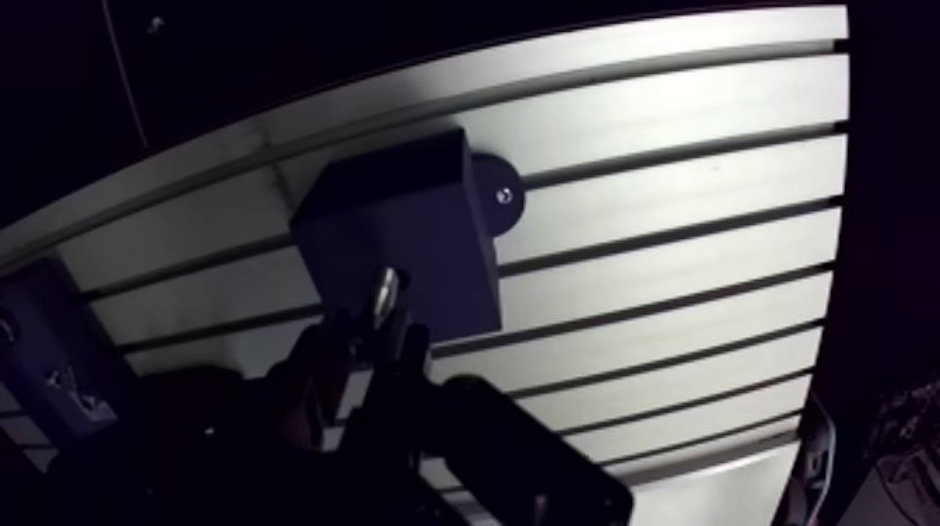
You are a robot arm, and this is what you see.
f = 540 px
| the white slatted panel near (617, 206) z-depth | 0.285m |
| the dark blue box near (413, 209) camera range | 0.209m |
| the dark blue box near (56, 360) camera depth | 0.345m |
